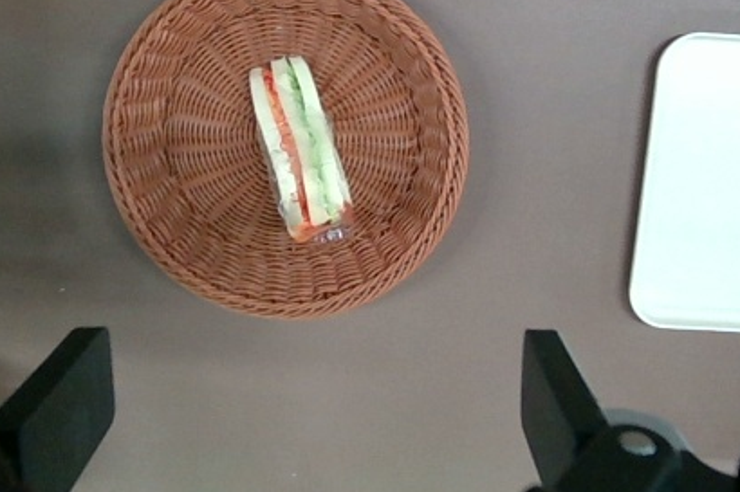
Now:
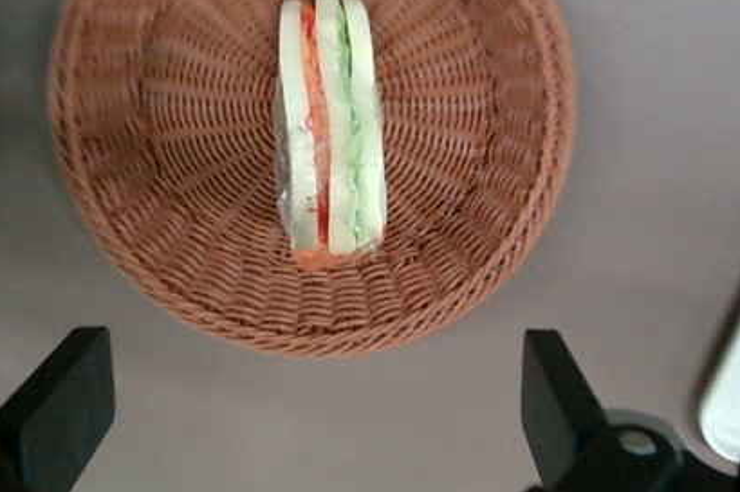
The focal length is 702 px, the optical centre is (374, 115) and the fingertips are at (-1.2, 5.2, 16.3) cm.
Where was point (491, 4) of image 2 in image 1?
[391, 38]
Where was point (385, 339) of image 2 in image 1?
[375, 289]
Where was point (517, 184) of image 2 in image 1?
[440, 157]
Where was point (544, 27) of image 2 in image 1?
[426, 46]
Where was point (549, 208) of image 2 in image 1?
[464, 168]
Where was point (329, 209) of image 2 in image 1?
[306, 198]
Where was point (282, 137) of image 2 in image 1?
[268, 162]
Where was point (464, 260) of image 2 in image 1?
[418, 220]
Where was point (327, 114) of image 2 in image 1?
[293, 138]
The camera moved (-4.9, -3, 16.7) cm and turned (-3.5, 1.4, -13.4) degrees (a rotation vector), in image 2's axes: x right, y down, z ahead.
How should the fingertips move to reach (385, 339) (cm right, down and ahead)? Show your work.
In image 1: (375, 289)
Lens distortion: small
With the camera's turn undone = (375, 289) rotated by (3.5, -1.4, 13.4) degrees = (323, 238)
Parallax in y = 238 − 339 = -101 px
Pixels from centre = 238 − 115 = 123 px
Depth = (focal length × move down − pixels from centre × move ahead) ÷ parallax = (702 × (-3) − 123 × 16.7) ÷ (-101) = (-2106 − 2054.1) ÷ (-101) = -4160.1 ÷ (-101) = 41.2 cm
Right of the camera = (x − centre x) × depth ÷ focal length = (385 − 374) × 41.2 ÷ 702 = 0.6 cm
Down from the camera = (y − centre y) × depth ÷ focal length = (339 − 115) × 41.2 ÷ 702 = 13.1 cm
Offset = (right, down, depth) − fingertips = (0.6, 13.1, 41.2) − (-1.2, 5.2, 16.3) = (1.8, 7.9, 24.9) cm
If I closed now, would that point be between the fingertips? no
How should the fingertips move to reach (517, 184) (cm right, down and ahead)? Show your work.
In image 1: (440, 157)
Lens distortion: small
With the camera's turn undone = (440, 157) rotated by (3.5, -1.4, 13.4) degrees = (416, 127)
Parallax in x = 416 − 517 = -101 px
Pixels from centre = 416 − 374 = 42 px
Depth = (focal length × move right − pixels from centre × move ahead) ÷ parallax = (702 × (-4.9) − 42 × 16.7) ÷ (-101) = (-3439.8 − 701.4) ÷ (-101) = -4141.2 ÷ (-101) = 41.0 cm
Right of the camera = (x − centre x) × depth ÷ focal length = (517 − 374) × 41.0 ÷ 702 = 8.4 cm
Down from the camera = (y − centre y) × depth ÷ focal length = (184 − 115) × 41.0 ÷ 702 = 4.0 cm
Offset = (right, down, depth) − fingertips = (8.4, 4.0, 41.0) − (-1.2, 5.2, 16.3) = (9.6, -1.2, 24.7) cm
If I closed now, would that point be between the fingertips? no
